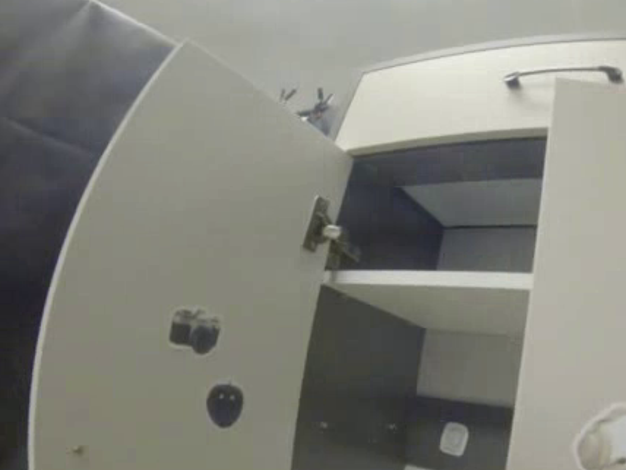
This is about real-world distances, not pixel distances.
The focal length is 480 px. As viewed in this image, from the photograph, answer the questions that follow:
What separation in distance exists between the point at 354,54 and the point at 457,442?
1.261 m

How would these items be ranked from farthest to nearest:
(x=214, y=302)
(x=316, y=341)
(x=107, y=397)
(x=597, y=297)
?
(x=316, y=341)
(x=214, y=302)
(x=107, y=397)
(x=597, y=297)

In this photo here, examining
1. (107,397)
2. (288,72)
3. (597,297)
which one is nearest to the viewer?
(597,297)

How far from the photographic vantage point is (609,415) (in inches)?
8.05

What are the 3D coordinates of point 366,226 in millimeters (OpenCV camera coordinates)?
(61, -11, 546)

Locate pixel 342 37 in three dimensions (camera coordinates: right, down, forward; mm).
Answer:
(33, -728, 1423)

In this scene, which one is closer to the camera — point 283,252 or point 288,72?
point 283,252

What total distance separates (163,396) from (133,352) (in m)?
0.045

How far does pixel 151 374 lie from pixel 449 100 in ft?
1.307

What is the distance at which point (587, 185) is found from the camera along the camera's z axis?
10.53 inches

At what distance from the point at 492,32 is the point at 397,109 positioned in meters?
1.040

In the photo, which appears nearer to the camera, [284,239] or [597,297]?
[597,297]

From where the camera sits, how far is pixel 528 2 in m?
1.282

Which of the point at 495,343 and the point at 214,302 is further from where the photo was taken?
the point at 495,343

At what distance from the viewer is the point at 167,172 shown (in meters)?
0.345

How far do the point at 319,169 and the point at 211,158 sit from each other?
136 millimetres

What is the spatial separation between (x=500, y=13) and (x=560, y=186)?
1.347 m

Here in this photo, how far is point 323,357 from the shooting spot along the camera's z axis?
48.1cm

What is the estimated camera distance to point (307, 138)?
46.7cm

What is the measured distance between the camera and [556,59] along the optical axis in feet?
1.376

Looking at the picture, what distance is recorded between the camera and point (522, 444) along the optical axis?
0.218 metres

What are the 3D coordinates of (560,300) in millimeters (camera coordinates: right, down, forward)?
(144, 40, 244)

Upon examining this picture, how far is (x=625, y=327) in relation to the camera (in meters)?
0.221
